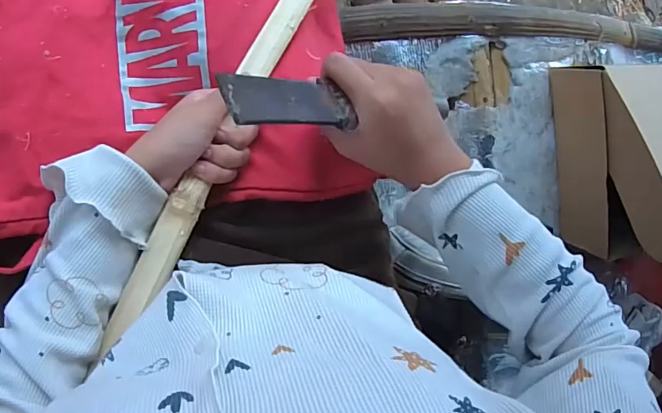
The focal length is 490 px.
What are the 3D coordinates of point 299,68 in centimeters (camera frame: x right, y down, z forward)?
(-2.4, -11.8, 40.6)

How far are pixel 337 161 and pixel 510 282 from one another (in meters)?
0.17

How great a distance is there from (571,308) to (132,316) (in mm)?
340

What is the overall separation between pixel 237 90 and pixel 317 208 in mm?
164

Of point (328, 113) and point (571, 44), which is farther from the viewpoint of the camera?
point (571, 44)

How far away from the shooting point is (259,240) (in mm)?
389

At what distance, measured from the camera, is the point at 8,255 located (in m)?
0.35

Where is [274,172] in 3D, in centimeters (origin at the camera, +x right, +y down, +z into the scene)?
(-4.4, -2.7, 38.7)

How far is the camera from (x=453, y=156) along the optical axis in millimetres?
373

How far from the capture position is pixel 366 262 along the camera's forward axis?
1.406 feet

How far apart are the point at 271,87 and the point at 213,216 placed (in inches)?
5.47

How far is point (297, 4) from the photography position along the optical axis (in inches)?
16.11

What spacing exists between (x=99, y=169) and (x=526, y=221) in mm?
324

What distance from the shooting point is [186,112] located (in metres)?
0.35

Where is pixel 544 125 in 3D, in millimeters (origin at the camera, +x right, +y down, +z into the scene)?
(303, -122, 643)

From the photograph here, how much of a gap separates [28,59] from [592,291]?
0.49 metres

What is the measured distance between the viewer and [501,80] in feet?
2.02

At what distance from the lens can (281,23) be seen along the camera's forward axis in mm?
403

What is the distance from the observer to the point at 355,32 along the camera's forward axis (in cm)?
53.4
